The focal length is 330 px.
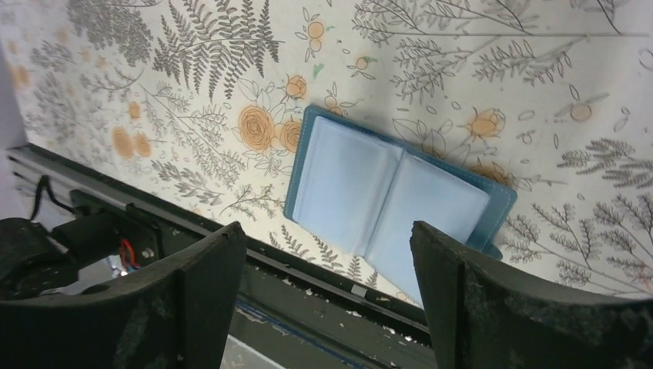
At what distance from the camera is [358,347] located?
31.4cm

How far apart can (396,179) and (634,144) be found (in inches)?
5.03

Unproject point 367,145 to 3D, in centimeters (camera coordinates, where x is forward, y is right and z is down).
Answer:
(23.3, 2.6, -3.0)

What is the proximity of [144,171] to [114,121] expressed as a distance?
0.069 metres

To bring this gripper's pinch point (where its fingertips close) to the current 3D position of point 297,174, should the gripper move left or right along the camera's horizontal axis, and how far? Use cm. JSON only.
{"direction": "left", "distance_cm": 2.6}

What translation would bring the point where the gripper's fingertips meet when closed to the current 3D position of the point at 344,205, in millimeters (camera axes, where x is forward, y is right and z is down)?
(108, 12, -5)

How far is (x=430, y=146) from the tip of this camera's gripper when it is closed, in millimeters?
111

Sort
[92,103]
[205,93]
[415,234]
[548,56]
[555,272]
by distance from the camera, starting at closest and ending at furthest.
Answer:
[415,234] → [548,56] → [555,272] → [205,93] → [92,103]

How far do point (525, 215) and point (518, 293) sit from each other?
16.2 centimetres

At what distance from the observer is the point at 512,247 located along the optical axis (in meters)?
0.218

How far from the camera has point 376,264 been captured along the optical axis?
10.17 inches

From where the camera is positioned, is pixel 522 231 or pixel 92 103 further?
pixel 92 103

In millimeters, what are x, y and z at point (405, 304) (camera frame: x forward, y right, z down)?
(285, 65, 100)

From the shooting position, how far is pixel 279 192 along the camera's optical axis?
0.988 ft

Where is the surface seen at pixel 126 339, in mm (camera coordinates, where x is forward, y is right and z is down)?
(64, -39, 29)

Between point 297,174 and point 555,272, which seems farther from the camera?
point 297,174

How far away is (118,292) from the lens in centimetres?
7.3

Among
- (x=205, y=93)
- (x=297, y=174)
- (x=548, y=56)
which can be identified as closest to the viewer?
(x=548, y=56)

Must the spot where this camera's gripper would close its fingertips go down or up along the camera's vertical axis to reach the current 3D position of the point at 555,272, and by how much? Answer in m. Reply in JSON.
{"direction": "down", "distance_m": 0.036}

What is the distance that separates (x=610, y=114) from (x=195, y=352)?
220 millimetres

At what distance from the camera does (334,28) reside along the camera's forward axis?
23.0cm

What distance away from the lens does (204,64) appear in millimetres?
297

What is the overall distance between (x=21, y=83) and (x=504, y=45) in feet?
2.038

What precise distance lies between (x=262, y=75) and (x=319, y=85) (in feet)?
0.175

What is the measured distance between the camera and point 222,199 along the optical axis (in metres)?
0.343

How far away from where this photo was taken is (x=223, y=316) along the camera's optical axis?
0.120 meters

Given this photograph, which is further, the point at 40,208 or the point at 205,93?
the point at 40,208
